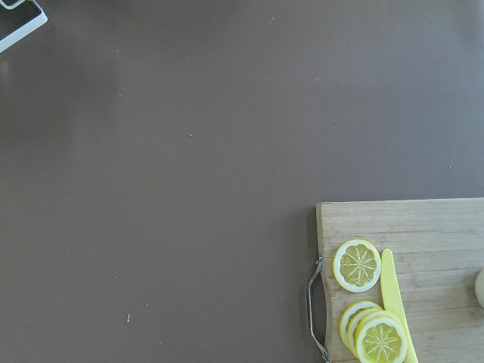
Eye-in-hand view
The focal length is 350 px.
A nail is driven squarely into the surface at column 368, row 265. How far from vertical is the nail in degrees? 3
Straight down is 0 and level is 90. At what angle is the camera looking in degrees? 13
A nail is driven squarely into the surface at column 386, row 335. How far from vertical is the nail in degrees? 7
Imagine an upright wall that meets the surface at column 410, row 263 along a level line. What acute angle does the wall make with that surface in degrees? 89
